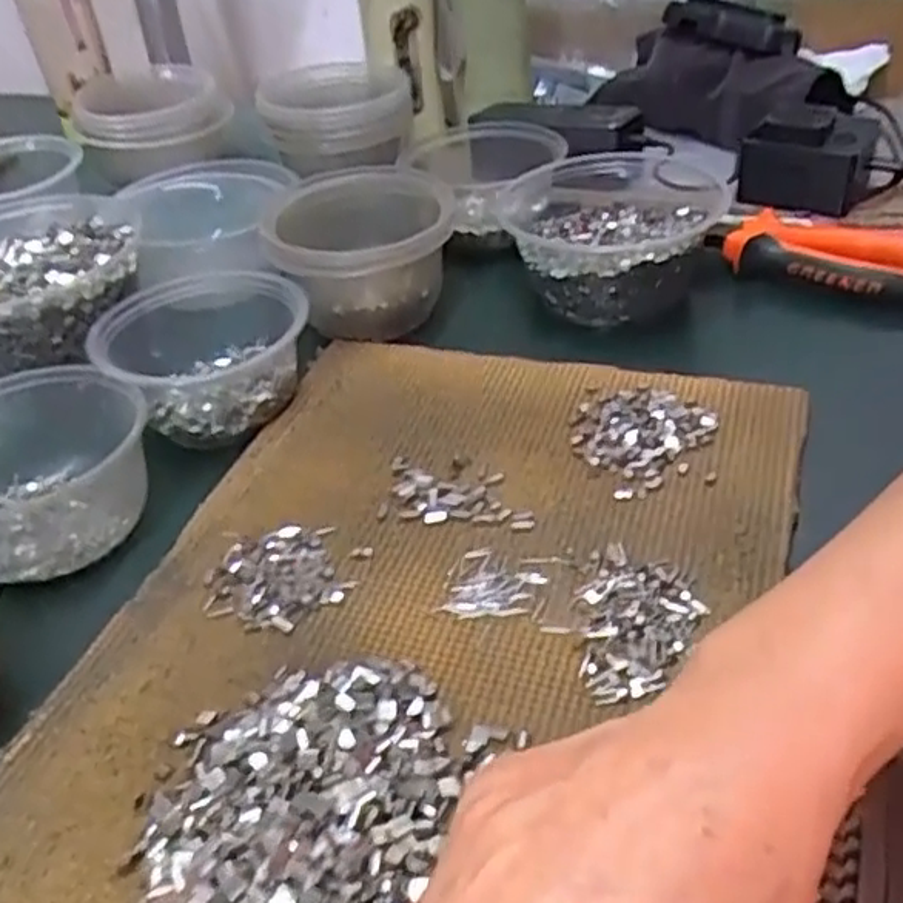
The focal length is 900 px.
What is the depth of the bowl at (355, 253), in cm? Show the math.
Edges: (259, 230), (452, 230)
Physical size ~ 12.1 cm
Size in the image = 452 - 259 = 193 px
Distance from the camera = focal length * physical size / size in the image = 900 * 12.1 / 193 = 56.4 cm
